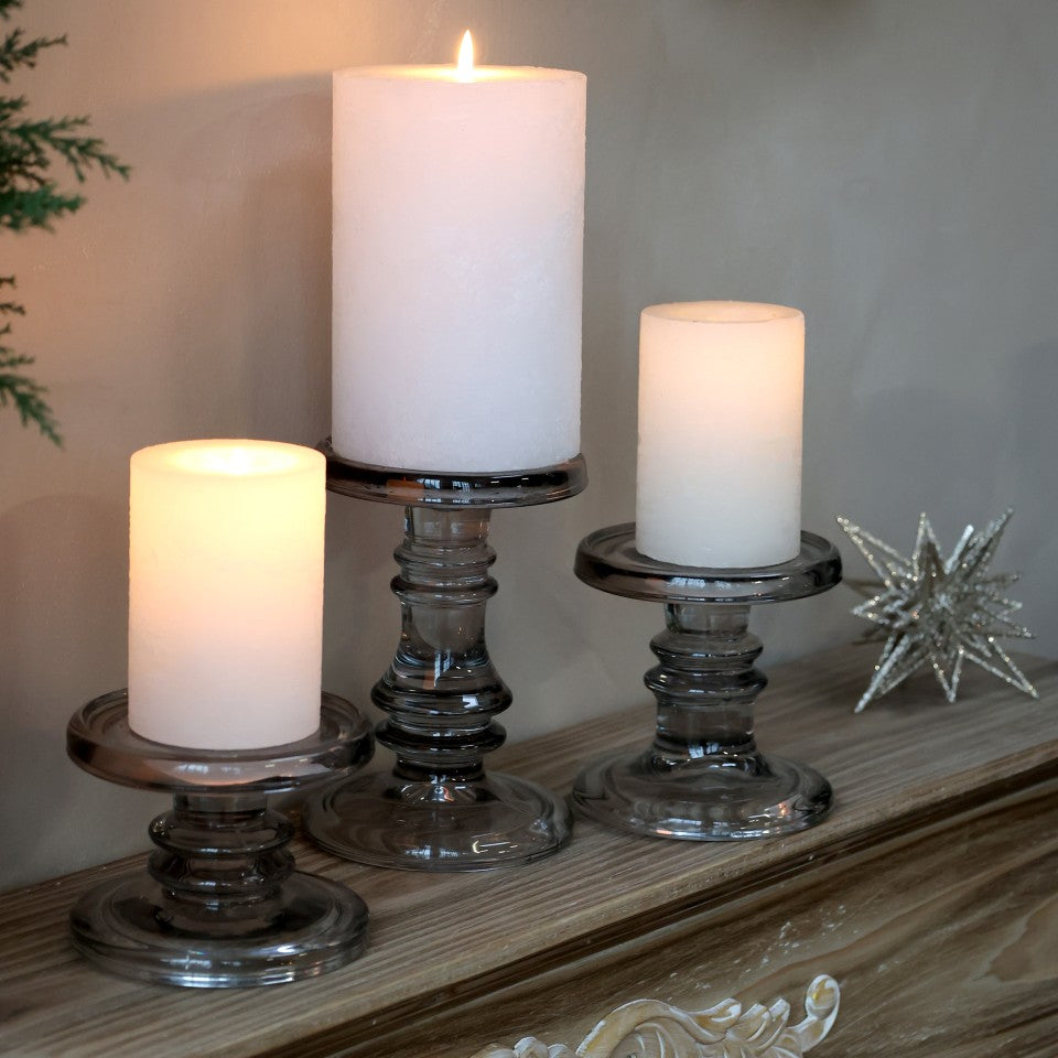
- If I set the smoke grey glass candle holder at pixel (444, 687) beside the circular glass foot at pixel (220, 936), which one is bigger?
- the smoke grey glass candle holder
- how long the medium white pillar candle at pixel (457, 265) in real life
[inches]
- 5.5 inches
- What's the z-distance of the silver glitter star ornament at pixel (939, 610) from the camera (inches)?
- 46.2 inches
- Teleop here, how wide is the medium white pillar candle at pixel (457, 265) so I can set the jaws (inches)?
- 3.4 inches
- Give the depth of the medium white pillar candle at pixel (457, 265) relative to the camera. [inches]
- 35.7 inches
